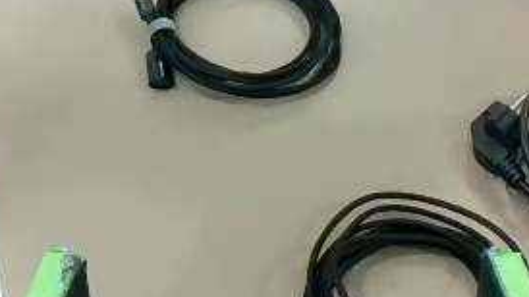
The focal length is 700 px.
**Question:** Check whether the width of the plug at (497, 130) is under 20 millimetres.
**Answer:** no

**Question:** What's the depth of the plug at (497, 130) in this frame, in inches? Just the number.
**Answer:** 18

